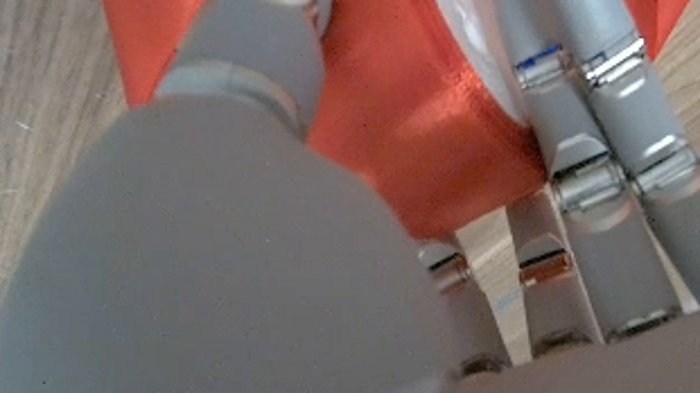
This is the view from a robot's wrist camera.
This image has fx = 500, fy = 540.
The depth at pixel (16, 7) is 15.3 centimetres.
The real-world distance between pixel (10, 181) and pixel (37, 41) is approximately 6.2 centimetres.
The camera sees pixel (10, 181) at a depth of 20.2 centimetres.
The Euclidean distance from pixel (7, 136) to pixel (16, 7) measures 4.8 centimetres.
